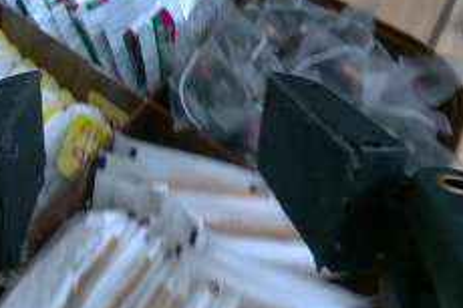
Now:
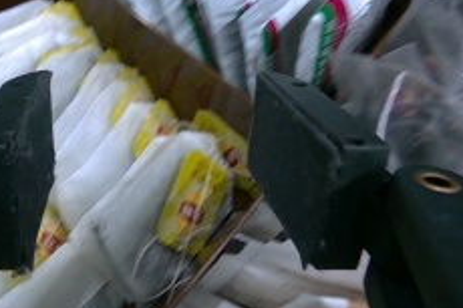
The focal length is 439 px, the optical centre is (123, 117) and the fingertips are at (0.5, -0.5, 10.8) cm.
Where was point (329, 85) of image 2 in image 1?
[173, 70]
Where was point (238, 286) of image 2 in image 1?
[116, 201]
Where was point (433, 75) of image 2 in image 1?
[228, 55]
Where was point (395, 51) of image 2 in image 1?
[205, 42]
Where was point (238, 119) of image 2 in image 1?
[116, 97]
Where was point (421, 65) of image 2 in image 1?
[219, 49]
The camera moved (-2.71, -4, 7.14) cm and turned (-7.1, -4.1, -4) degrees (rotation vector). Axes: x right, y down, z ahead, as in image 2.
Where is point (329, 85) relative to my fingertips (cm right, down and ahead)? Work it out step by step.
Same point in image 1: (173, 70)
Lens distortion: small
Corrected for the turn = (173, 70) rotated by (7.1, 4.1, 4) degrees = (212, 18)
Shift in x = 212 - 329 = -117 px
Pixels from centre = 212 - 123 = 89 px
Depth = (focal length · move right - pixels from centre · move ahead) / shift = (439 · (-2.71) - 89 · 7.14) / (-117) = (-1189.69 - 635.46) / (-117) = -1825.15 / (-117) = 15.6 cm
Right of the camera = (x - centre x) · depth / focal length = (329 - 123) · 15.6 / 439 = 7.3 cm
Down from the camera = (y - centre y) · depth / focal length = (85 - 117) · 15.6 / 439 = -1.1 cm
From the fingertips = (right, down, depth) - fingertips = (7.3, -1.1, 15.6) - (0.5, -0.5, 10.8) = (6.8, -0.6, 4.8) cm
Between the fingers? no
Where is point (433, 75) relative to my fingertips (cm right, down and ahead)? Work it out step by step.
Same point in image 1: (228, 55)
Lens distortion: small
Corrected for the turn = (228, 55) rotated by (7.1, 4.1, 4) degrees = (271, 5)
Shift in x = 271 - 433 = -162 px
Pixels from centre = 271 - 123 = 148 px
Depth = (focal length · move right - pixels from centre · move ahead) / shift = (439 · (-2.71) - 148 · 7.14) / (-162) = (-1189.69 - 1056.72) / (-162) = -2246.41 / (-162) = 13.9 cm
Right of the camera ≈ 10.0 cm
Down from the camera ≈ -1.3 cm
From the fingertips = (right, down, depth) - fingertips = (10.0, -1.3, 13.9) - (0.5, -0.5, 10.8) = (9.5, -0.8, 3.1) cm
Between the fingers? no
